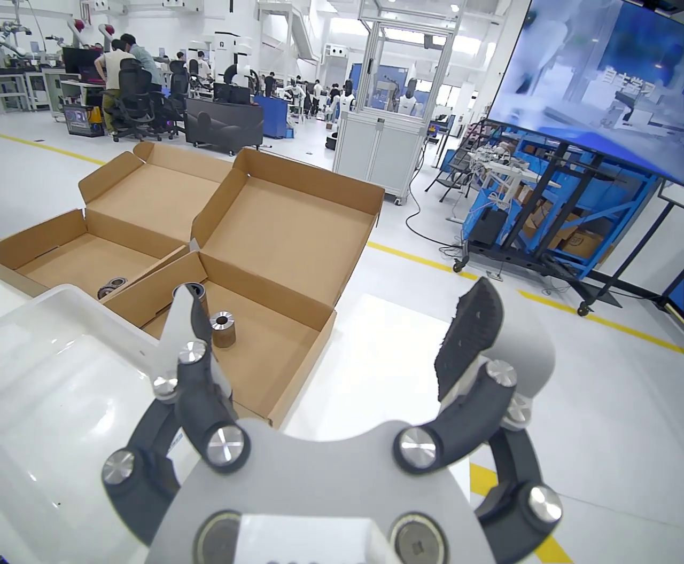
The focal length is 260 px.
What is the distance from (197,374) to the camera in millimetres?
78

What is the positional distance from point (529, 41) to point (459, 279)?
1.465m

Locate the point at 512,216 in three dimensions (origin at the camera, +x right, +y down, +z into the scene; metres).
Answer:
(1.566, -0.484, 2.188)

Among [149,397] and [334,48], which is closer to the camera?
[149,397]

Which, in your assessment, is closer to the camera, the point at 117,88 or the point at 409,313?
the point at 409,313

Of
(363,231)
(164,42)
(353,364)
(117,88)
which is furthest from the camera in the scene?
(164,42)

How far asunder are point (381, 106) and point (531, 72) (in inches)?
63.52

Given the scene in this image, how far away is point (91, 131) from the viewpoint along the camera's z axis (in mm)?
2961

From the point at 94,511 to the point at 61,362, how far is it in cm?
22.8

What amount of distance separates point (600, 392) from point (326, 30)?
706.1 centimetres

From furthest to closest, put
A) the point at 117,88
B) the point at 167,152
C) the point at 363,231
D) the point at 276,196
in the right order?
the point at 117,88, the point at 167,152, the point at 276,196, the point at 363,231

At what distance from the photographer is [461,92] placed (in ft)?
14.754

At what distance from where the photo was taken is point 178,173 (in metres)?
0.664

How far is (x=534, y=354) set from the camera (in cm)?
7.4

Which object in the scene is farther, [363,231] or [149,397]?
[363,231]

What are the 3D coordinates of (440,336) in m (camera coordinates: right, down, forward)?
(0.215, 0.135, 0.517)

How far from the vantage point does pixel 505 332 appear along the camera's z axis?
0.075 m

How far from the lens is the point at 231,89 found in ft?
10.093

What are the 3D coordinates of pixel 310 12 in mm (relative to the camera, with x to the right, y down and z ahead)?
(-515, -5303, 4912)

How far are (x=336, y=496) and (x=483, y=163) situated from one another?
235.1 centimetres

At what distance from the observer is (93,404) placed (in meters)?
0.321

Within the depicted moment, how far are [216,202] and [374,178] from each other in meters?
2.690

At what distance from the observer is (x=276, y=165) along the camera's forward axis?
0.522 metres
